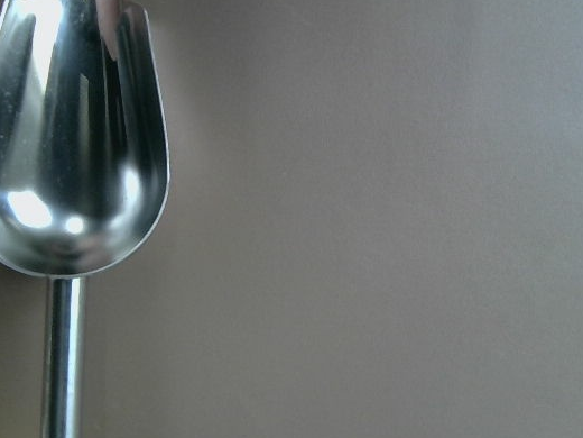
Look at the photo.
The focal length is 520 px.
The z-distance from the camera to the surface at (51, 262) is 24.9 centimetres.
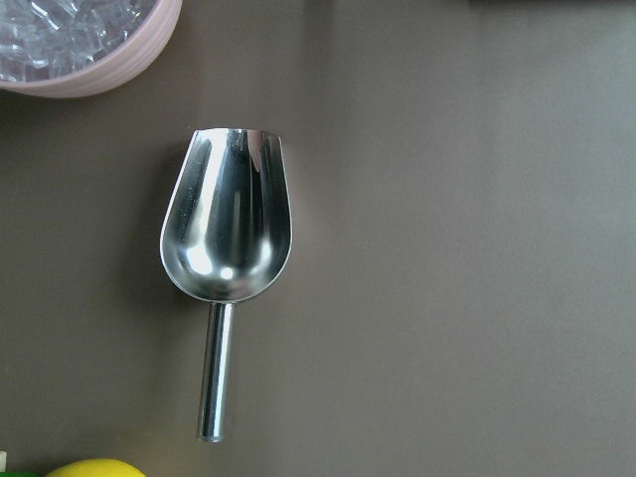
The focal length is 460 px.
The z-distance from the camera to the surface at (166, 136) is 38.9 centimetres.
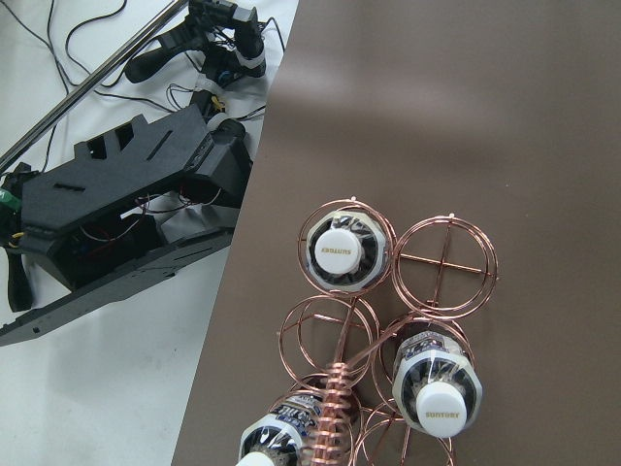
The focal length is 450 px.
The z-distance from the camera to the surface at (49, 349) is 76.9 centimetres.
